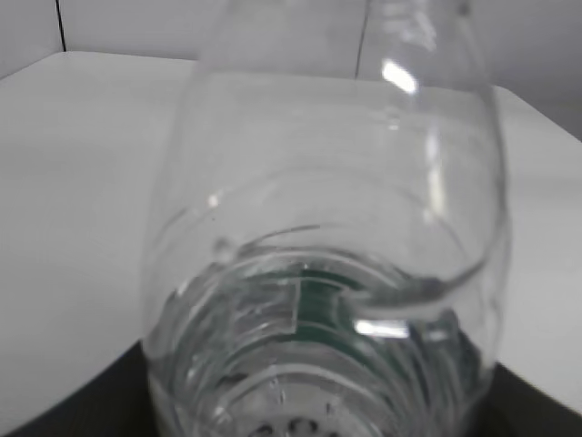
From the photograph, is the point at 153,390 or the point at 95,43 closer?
the point at 153,390

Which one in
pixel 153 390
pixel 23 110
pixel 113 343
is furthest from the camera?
pixel 23 110

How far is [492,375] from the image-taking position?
85 mm

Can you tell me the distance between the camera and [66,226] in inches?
10.85

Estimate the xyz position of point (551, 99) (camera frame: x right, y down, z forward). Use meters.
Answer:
(0.359, -0.143, 0.623)

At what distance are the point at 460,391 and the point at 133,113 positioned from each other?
41.3 cm

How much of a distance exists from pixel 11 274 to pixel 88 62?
15.75 inches

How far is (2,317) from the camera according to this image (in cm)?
20.9

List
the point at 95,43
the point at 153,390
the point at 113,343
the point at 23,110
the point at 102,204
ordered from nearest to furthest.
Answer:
the point at 153,390 < the point at 113,343 < the point at 102,204 < the point at 23,110 < the point at 95,43

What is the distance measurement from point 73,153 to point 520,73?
56.0 centimetres

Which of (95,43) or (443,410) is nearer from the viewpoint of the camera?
(443,410)

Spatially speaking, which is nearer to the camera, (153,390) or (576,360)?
(153,390)

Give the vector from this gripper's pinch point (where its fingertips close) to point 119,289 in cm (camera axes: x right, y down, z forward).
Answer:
(-9.2, 0.9, 11.3)

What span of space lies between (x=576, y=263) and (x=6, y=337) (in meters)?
0.315

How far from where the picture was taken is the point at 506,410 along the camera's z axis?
7.2 centimetres

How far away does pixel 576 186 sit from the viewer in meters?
0.371

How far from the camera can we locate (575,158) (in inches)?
16.50

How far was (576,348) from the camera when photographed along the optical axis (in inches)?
8.66

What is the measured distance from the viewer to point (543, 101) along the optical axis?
2.053ft

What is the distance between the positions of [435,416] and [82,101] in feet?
1.474

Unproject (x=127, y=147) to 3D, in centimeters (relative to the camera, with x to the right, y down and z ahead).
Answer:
(-13.5, -4.7, 37.2)

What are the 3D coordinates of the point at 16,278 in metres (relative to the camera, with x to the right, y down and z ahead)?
(-0.141, 0.038, 0.233)

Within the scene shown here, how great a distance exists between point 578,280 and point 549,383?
0.091 m

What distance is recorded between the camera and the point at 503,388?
0.259 ft

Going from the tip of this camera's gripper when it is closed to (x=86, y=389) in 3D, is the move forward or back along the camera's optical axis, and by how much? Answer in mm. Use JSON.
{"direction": "back", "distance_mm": 40}

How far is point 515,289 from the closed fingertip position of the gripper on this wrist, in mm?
185

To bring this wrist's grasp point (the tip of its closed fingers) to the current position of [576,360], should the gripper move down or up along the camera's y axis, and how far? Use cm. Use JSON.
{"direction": "down", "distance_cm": 3.9}
